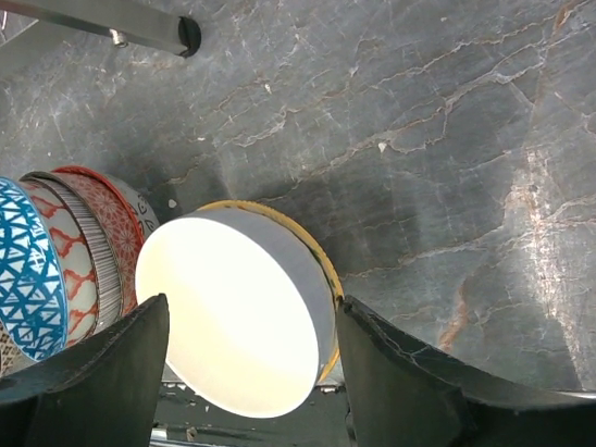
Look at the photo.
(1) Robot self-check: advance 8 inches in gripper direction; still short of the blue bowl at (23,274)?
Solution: nope
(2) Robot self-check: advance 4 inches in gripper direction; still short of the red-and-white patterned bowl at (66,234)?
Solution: nope
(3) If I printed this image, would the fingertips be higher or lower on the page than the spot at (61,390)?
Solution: higher
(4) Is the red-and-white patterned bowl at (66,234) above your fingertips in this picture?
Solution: yep
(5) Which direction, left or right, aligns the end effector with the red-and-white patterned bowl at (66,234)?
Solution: left
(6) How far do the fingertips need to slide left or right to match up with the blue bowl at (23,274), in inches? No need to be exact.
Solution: 6 left
